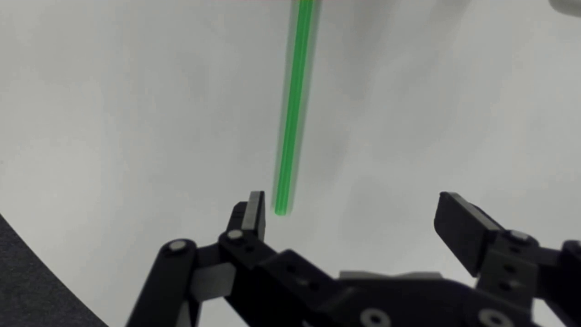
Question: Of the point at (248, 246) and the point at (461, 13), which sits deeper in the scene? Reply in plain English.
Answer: the point at (461, 13)

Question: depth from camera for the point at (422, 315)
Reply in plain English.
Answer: Around 7.5 centimeters.

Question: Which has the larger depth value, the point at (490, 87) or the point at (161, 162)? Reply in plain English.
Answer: That would be the point at (161, 162).

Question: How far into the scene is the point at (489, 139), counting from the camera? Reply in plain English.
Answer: Depth: 19.9 centimeters.

